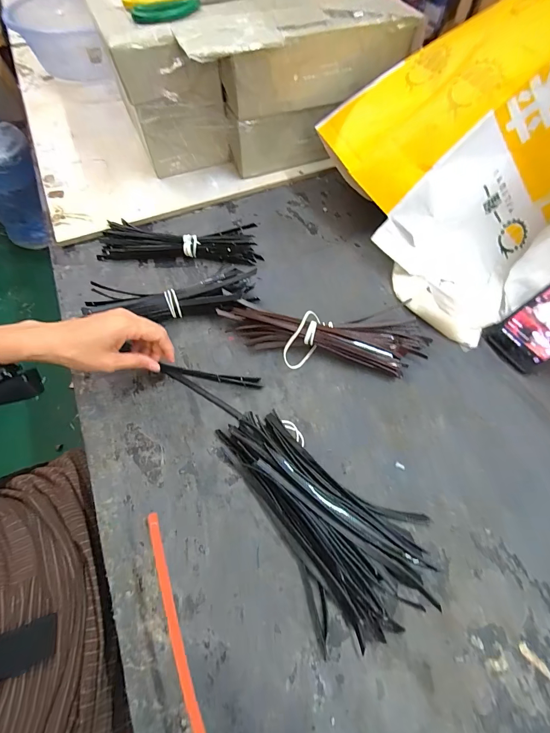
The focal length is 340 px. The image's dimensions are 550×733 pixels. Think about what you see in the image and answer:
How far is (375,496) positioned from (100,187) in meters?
0.680

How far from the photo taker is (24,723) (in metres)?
0.300

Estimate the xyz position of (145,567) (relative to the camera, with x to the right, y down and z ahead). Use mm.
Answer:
(-130, 202, 346)

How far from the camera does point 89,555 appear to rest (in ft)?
1.292

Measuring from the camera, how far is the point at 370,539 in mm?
343

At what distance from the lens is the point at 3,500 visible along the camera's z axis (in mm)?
399

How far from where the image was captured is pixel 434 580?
34.3 cm

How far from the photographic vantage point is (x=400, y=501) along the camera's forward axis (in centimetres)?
37.7

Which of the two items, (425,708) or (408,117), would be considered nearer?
(425,708)

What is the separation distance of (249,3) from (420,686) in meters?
0.875

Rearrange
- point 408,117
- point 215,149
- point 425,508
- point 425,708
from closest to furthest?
point 425,708, point 425,508, point 408,117, point 215,149

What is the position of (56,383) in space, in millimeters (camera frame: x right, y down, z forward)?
(-782, 59, 1227)

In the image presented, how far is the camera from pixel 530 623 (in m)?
0.322

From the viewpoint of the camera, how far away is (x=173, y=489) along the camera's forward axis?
382mm

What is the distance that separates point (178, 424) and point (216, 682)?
0.246 meters

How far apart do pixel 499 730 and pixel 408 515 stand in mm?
172

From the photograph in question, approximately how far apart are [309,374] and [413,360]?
14.0 cm

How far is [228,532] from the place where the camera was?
361 millimetres

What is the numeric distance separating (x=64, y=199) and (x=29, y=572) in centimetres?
57.9

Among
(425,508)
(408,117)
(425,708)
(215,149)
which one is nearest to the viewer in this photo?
(425,708)

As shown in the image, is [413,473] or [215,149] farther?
[215,149]

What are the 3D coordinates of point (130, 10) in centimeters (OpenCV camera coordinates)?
(-21.1, -52.3, 49.4)

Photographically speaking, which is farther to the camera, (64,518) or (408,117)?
(408,117)
